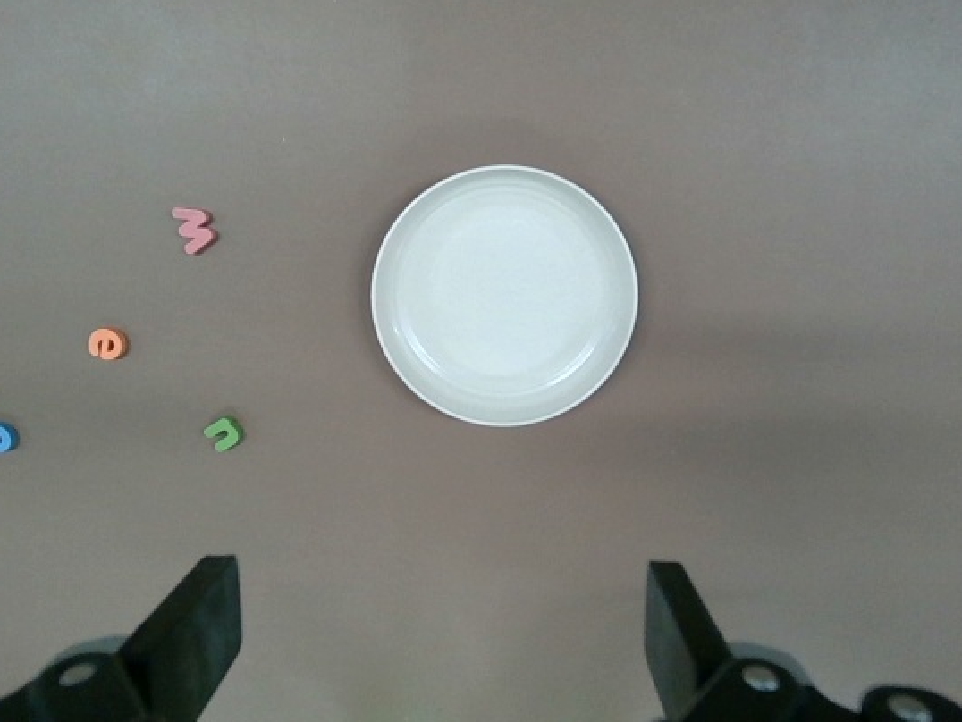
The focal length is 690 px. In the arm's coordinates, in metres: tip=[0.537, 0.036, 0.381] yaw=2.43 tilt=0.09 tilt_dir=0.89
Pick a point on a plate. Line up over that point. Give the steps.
Plate: pixel (503, 285)
Where the gripper would land: (473, 303)
Offset right in the image: about 0.023 m
Offset up in the image: about 0.015 m
Image right, in the arm's axes = (cos(yaw), sin(yaw)) = (cos(2.43), sin(2.43)) = (-0.757, 0.653)
Image up, in the arm's axes = (-sin(yaw), cos(yaw)) = (-0.653, -0.757)
Move = offset right * image right + offset up * image up = 0.023 * (-0.757, 0.653) + 0.015 * (-0.653, -0.757) = (-0.027, 0.004) m
Target = tip + move = (0.537, 0.036) + (-0.027, 0.004) = (0.510, 0.040) m
Distance to move = sqrt((-0.027)^2 + 0.004^2) = 0.027 m
Lined up to begin with (within 0.02 m)? 0.027 >= 0.02, so no
